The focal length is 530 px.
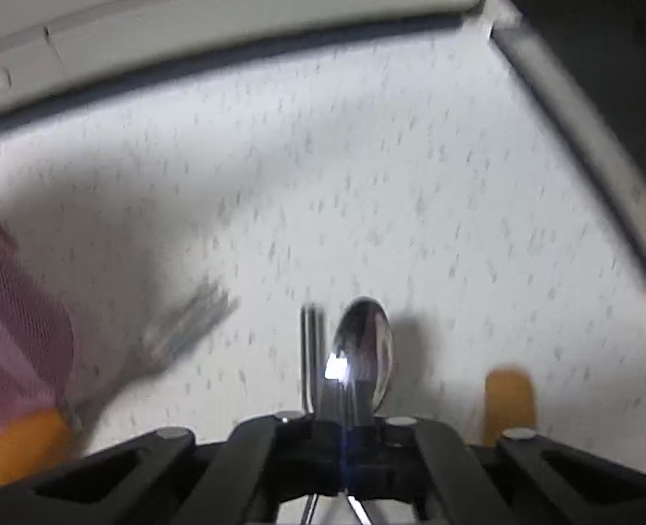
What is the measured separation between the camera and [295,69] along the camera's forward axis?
1.055ft

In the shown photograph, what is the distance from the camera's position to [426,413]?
21.5 centimetres

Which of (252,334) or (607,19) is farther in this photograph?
(252,334)

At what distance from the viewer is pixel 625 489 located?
0.07m

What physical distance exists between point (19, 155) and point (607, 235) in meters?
0.34

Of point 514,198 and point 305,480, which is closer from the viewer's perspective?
point 305,480

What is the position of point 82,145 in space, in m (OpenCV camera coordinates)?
(-0.144, -0.070, 0.298)

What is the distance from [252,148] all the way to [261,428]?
21.5 centimetres

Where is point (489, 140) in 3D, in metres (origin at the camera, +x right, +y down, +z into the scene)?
(0.093, -0.069, 0.289)

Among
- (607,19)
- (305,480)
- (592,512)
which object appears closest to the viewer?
(592,512)

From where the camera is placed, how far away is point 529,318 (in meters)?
0.23

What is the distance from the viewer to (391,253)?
0.25 meters

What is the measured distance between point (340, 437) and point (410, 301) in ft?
0.47

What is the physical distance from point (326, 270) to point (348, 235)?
0.02 meters

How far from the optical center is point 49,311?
0.681ft

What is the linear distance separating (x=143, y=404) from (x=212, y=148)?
0.469 feet

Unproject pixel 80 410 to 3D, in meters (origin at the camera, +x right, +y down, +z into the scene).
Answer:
(-0.108, 0.065, 0.218)

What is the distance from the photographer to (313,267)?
251mm

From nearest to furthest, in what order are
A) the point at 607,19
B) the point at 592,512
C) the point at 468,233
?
the point at 592,512
the point at 607,19
the point at 468,233

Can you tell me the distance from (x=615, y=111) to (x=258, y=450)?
189 mm

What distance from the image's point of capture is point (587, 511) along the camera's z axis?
0.06 metres

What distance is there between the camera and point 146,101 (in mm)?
313
